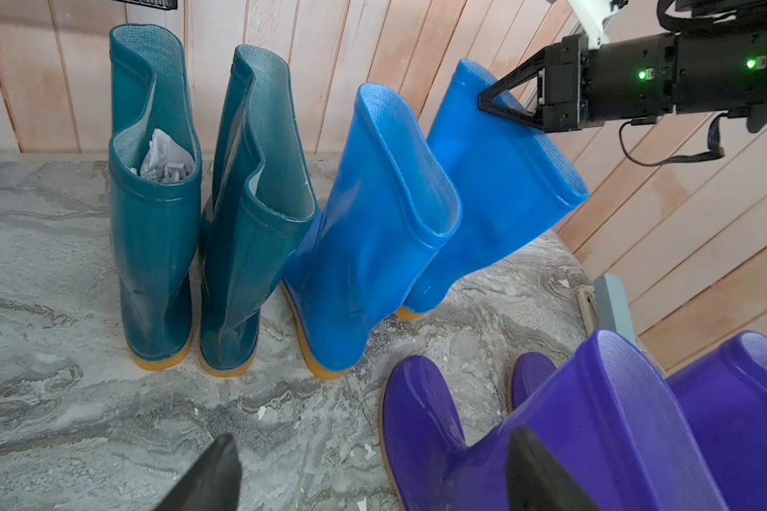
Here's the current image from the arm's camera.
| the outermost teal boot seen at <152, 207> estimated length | 11.2 inches |
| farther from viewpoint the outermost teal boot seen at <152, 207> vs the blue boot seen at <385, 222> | the blue boot |
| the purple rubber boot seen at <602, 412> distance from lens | 8.5 inches |
